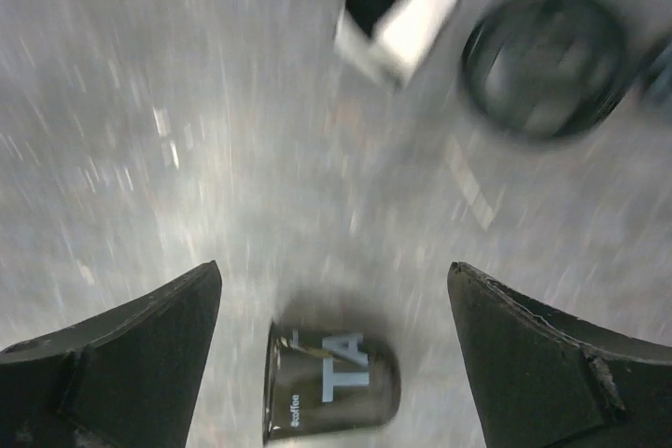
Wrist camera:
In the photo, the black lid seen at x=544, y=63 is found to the right of the gripper.
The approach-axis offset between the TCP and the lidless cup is 14 mm.
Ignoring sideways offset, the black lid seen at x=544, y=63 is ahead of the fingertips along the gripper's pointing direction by 157 mm.
